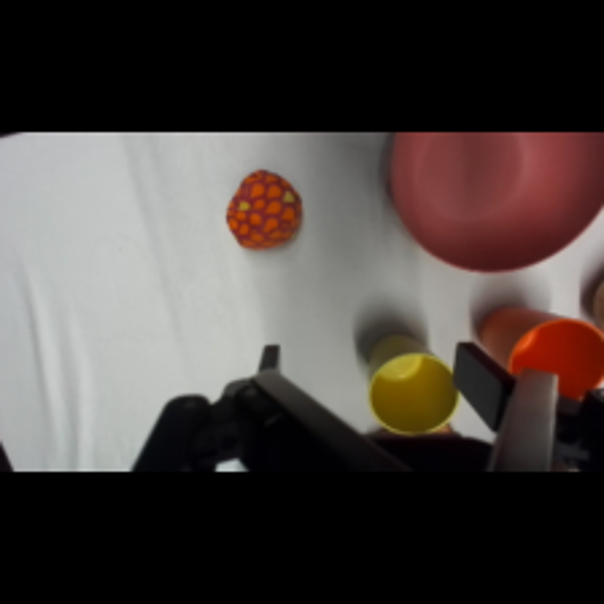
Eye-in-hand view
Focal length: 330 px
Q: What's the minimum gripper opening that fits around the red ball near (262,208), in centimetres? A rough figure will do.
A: 6 cm
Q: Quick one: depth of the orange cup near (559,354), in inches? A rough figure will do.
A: 12 in
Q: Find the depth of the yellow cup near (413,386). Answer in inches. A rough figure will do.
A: 14 in
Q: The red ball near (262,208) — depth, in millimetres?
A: 286 mm
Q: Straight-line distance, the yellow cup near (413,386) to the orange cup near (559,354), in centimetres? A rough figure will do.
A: 14 cm
